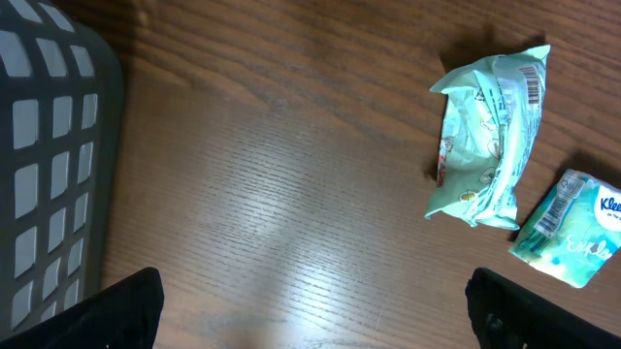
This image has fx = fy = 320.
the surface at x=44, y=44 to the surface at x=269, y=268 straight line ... 21.1cm
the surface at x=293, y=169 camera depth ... 24.6cm
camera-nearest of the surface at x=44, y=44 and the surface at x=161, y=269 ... the surface at x=44, y=44
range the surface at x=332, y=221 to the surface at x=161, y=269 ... 16.2cm
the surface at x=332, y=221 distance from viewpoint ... 25.7cm
